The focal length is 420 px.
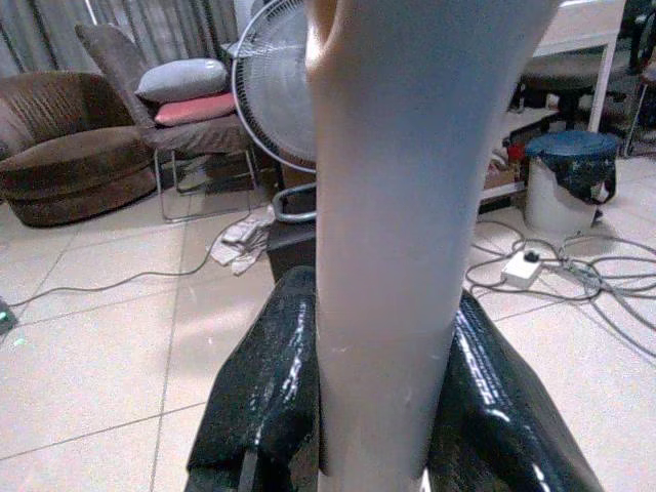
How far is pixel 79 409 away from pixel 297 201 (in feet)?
2.279

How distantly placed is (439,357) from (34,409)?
46.92 inches

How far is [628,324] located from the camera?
0.952 m

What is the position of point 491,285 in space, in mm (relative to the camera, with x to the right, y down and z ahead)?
(432, 107, 1132)

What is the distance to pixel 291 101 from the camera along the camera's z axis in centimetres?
92.3

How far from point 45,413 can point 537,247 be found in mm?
1353

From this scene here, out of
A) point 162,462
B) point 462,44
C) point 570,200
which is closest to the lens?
point 462,44

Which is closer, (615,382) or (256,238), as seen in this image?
(615,382)

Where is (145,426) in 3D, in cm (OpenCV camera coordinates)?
(-39.5, 38.4, 88.5)

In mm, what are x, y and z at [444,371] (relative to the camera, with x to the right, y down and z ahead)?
(17, 19, 64)

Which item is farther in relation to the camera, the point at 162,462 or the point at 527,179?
the point at 527,179

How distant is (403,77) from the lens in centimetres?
5.8

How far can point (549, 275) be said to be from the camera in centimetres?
113.6

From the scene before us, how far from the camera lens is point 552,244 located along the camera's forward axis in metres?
1.257

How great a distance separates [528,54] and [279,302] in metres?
0.056

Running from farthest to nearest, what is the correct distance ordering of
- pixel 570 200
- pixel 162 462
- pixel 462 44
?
pixel 570 200 → pixel 162 462 → pixel 462 44

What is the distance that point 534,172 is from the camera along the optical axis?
1254 millimetres

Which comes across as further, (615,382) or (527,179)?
(527,179)

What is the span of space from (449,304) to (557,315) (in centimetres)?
109.7

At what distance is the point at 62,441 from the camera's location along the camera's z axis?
880mm

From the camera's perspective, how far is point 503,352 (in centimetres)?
6.5

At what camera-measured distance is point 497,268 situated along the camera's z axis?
3.925ft

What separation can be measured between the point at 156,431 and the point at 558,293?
39.43 inches
